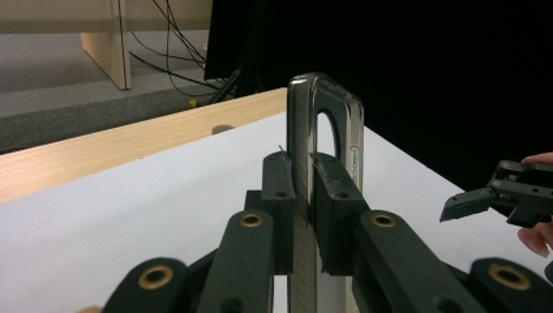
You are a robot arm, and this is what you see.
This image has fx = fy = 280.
For my depth test, please say which of the spot at column 378, row 184 and the spot at column 41, row 60 is the farther object.
Answer:
Looks like the spot at column 41, row 60.
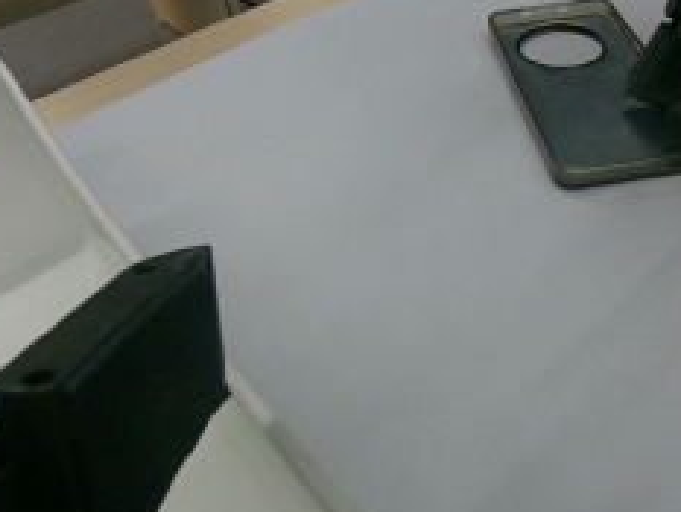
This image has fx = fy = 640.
For my depth test, please say which of the spot at column 515, row 285 and the spot at column 244, row 68 is the farther object.
Answer:
Looks like the spot at column 244, row 68.
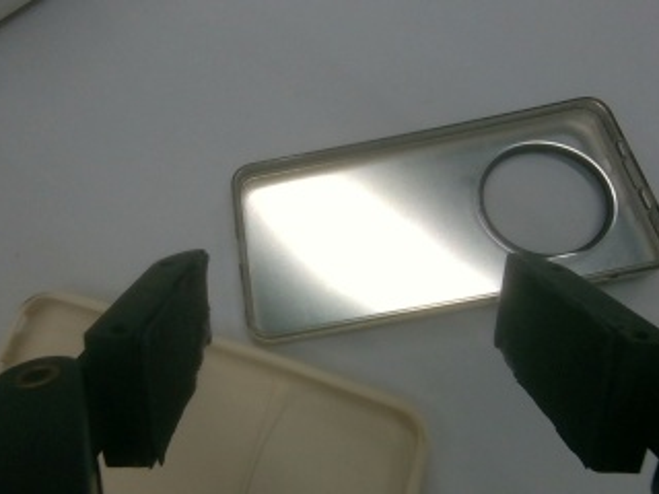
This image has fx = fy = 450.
For my depth test, please say which of the spot at column 414, row 297 and the spot at column 344, row 122 is the farther object.
Answer:
Looks like the spot at column 344, row 122.
